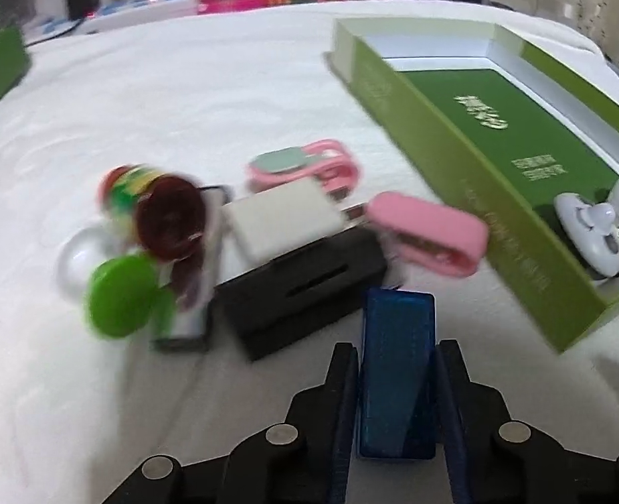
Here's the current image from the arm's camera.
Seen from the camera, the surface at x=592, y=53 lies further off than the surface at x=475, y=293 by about 20 centimetres.
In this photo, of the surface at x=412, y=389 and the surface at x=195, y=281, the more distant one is the surface at x=195, y=281.
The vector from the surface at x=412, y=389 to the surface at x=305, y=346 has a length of 4 centimetres.
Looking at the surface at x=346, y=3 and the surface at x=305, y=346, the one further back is the surface at x=346, y=3.
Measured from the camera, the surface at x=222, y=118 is 23 centimetres away.
